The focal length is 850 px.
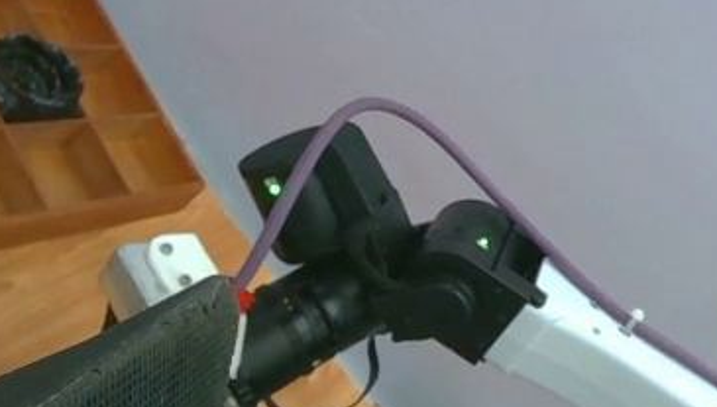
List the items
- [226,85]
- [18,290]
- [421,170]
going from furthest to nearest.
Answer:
1. [226,85]
2. [421,170]
3. [18,290]

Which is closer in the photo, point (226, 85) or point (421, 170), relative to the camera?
point (421, 170)

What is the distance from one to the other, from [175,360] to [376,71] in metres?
0.77

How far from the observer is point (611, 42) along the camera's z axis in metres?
0.75

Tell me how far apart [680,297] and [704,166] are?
0.440 ft

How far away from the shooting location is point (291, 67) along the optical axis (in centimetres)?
92.7

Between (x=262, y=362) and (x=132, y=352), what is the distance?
0.37 metres

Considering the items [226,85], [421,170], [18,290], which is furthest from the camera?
[226,85]

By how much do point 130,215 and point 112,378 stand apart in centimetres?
75.0

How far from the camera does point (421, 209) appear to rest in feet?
2.93

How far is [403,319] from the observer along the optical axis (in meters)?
0.46

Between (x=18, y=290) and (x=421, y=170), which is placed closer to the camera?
(x=18, y=290)

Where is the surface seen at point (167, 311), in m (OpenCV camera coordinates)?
(-0.026, 0.015, 0.125)

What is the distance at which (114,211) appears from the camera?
0.81 m

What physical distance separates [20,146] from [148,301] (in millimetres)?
436

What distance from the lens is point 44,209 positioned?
75.9 centimetres

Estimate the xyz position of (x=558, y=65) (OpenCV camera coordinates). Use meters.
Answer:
(0.190, -0.130, 0.783)

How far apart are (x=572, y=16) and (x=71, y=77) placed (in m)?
0.46

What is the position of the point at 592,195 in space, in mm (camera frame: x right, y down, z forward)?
(228, -8, 802)

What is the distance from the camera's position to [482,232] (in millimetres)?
469

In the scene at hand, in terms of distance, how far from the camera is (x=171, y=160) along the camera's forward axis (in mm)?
879

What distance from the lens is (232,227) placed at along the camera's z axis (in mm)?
939
